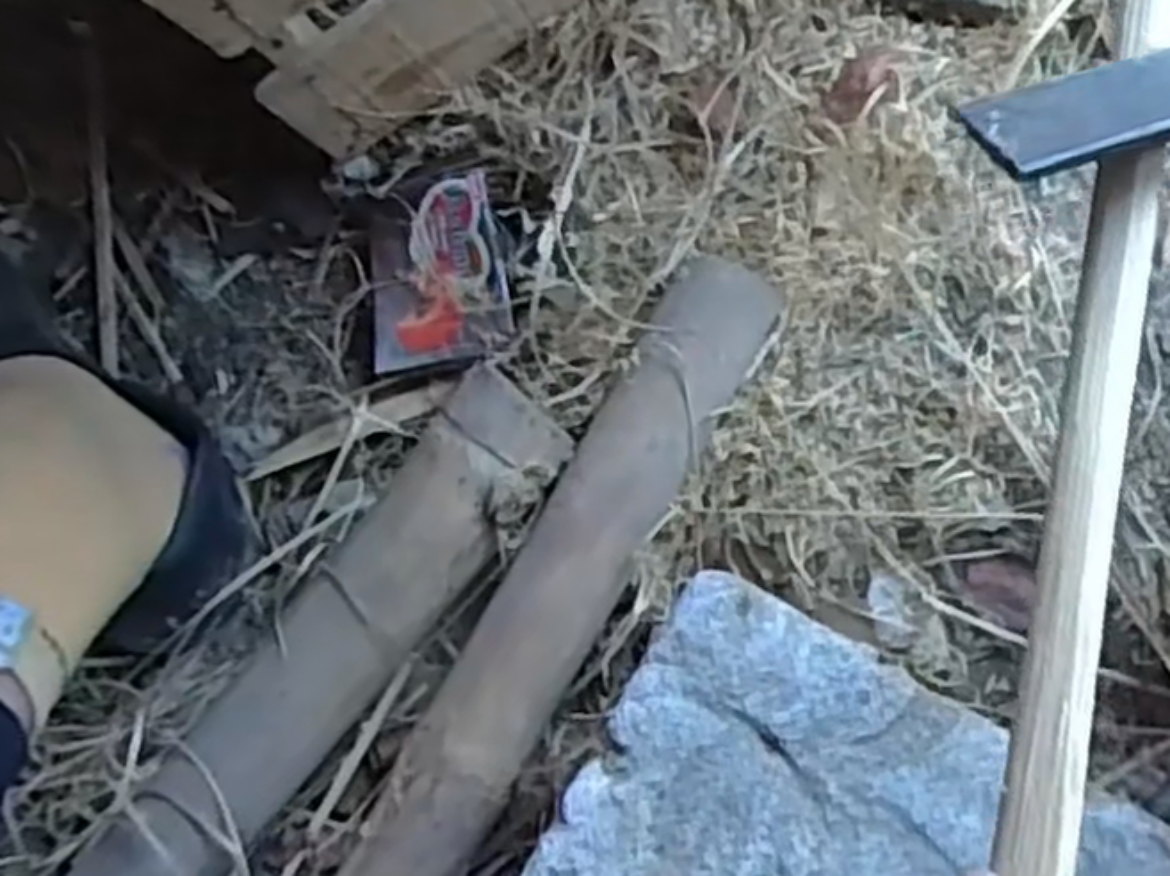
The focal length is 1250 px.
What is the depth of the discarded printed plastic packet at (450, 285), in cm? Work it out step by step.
Edge pixels: (444, 176), (444, 366)
Physical size ≈ 8.3 cm
Size in pixels = 366 - 176 = 190 px
Depth = focal length * physical size / size in pixels = 1250 * 8.3 / 190 = 54.6 cm
